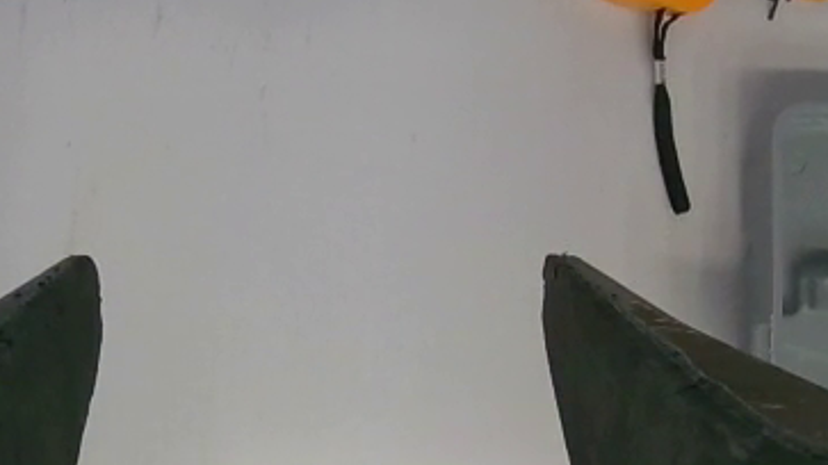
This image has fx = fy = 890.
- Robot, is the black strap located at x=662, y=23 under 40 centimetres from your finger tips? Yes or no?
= Yes.
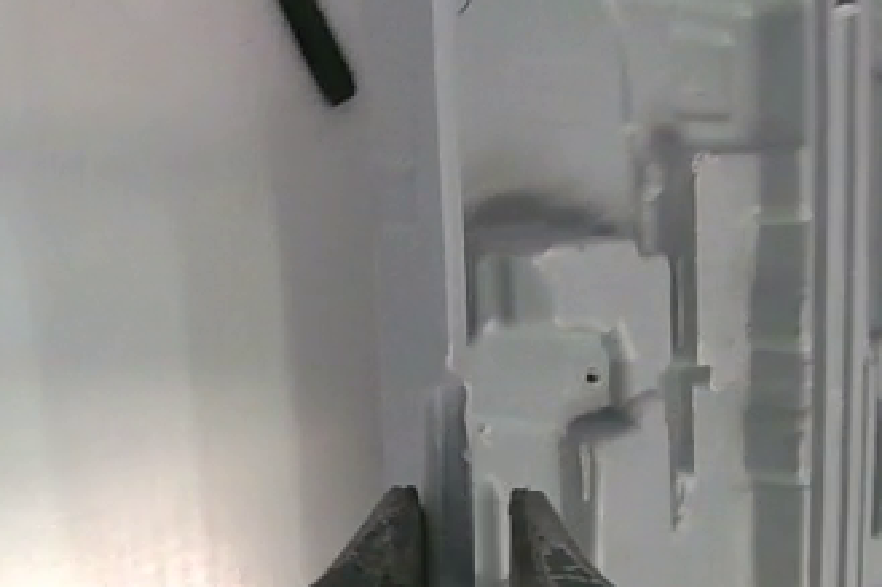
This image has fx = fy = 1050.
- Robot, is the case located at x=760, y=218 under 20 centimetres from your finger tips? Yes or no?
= Yes.
